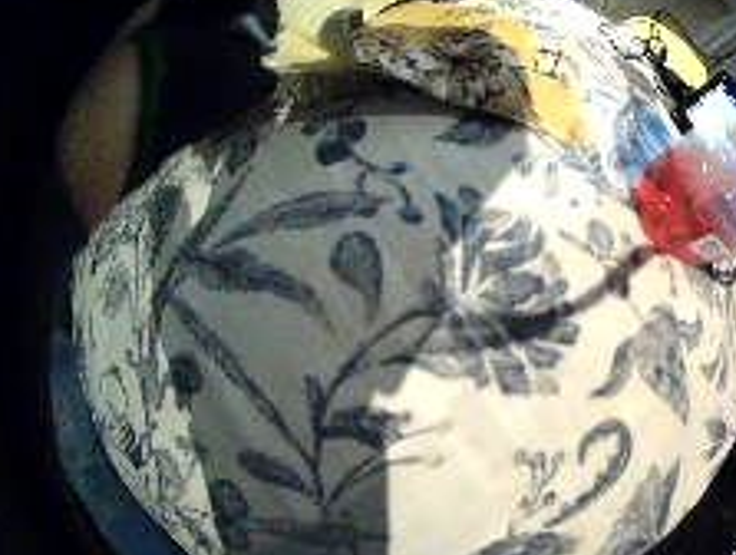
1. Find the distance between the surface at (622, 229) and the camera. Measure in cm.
I'd estimate 10.1 cm.
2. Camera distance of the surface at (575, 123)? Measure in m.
The depth is 0.123 m.
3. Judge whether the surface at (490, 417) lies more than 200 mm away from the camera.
No.
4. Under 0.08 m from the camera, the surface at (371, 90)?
No.
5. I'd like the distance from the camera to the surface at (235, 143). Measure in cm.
It's roughly 14.9 cm from the lens.
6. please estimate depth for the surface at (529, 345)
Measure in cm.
9.5 cm from the camera.
